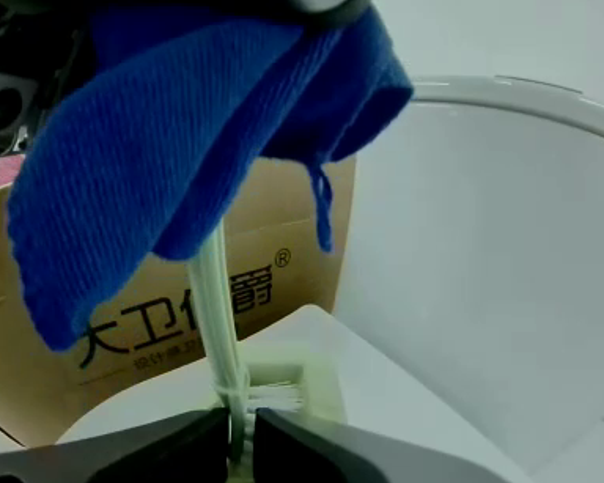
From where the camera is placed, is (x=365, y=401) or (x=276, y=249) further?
(x=276, y=249)

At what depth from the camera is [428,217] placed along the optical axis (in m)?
0.250

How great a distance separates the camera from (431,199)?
244 millimetres

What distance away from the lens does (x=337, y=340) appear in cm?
28.2

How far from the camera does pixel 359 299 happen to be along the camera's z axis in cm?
33.3

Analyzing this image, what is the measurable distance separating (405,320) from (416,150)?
188 mm

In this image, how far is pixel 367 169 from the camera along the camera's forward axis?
0.297 m

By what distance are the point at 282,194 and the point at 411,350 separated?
292 mm

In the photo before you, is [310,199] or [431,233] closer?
[431,233]

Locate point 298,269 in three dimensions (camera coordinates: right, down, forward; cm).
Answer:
(-0.7, 5.4, 46.2)

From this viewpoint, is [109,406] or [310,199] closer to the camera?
[109,406]

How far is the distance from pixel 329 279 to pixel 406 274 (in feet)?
0.869

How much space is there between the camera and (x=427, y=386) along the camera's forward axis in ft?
0.845

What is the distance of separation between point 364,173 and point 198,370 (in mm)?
309

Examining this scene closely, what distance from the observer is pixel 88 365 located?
22.5cm

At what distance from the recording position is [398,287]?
0.286 meters

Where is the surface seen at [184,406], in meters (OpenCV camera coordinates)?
(-0.114, 0.168, 0.183)

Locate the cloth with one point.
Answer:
(187, 134)
